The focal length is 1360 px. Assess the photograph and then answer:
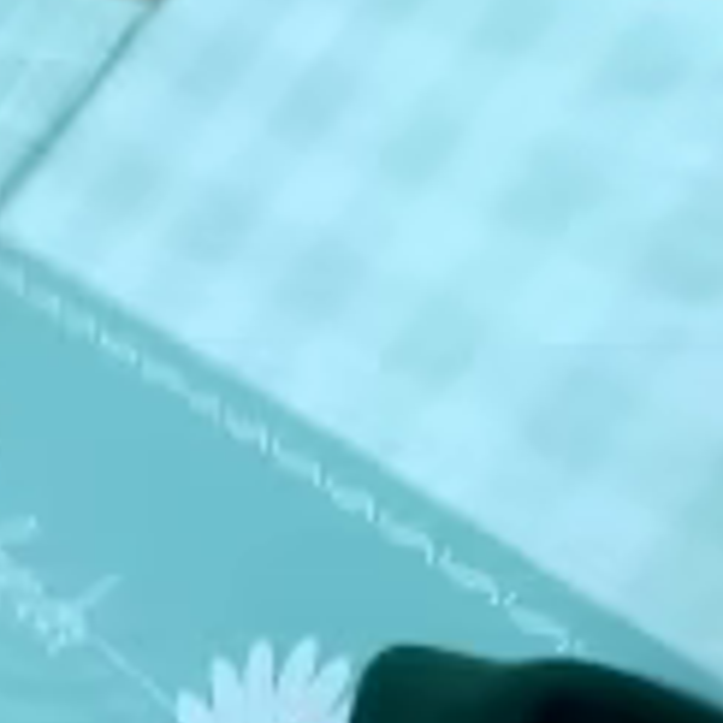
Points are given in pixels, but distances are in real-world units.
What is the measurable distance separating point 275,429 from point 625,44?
0.704 feet

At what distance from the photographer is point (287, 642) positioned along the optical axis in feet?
1.653

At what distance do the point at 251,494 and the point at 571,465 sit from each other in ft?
0.450

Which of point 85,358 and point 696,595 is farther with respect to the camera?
point 85,358

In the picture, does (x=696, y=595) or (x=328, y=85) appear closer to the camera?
(x=696, y=595)

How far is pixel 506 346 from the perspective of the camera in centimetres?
53.0

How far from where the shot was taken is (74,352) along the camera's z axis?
644 millimetres

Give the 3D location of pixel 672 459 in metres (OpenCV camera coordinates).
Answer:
(0.107, 0.034, 0.466)

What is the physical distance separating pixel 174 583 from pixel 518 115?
0.243m

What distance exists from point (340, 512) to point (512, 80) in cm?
20.6

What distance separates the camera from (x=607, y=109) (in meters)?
0.565

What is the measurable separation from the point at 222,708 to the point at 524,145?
0.858 ft

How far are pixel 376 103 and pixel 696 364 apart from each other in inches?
8.67

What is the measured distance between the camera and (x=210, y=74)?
0.695m

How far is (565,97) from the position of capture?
578 millimetres

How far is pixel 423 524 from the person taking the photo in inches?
19.78

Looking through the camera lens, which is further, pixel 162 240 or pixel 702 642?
pixel 162 240

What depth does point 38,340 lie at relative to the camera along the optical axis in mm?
660

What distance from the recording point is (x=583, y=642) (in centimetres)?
44.6

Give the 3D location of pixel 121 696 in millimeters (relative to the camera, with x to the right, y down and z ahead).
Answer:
(-95, 132, 529)

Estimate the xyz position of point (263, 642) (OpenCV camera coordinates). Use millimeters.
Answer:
(-37, 107, 509)
